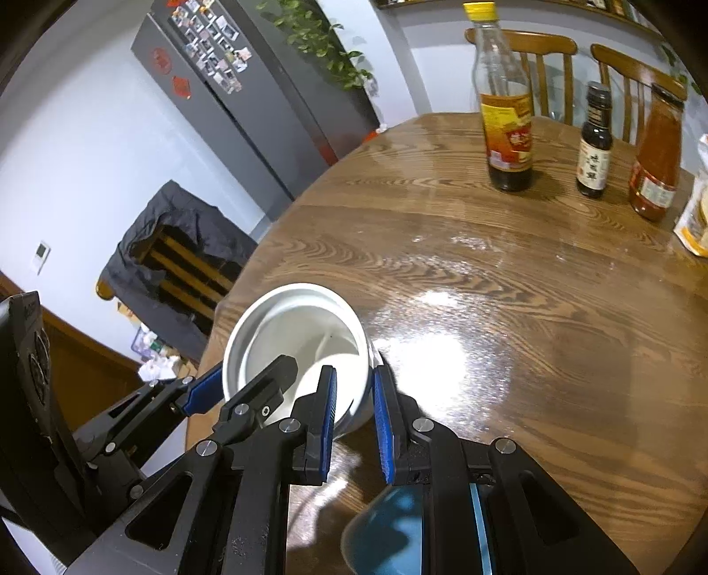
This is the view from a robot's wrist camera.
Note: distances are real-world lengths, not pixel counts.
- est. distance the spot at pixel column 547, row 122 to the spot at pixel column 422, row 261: 41.0 cm
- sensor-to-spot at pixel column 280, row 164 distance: 122.3 cm
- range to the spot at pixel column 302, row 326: 15.7 cm
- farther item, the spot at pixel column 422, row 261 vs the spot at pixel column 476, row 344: the spot at pixel column 422, row 261
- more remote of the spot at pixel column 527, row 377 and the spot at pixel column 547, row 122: the spot at pixel column 547, row 122
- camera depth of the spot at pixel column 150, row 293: 68.7 cm
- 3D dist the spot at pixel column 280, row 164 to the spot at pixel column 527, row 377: 137.9 cm
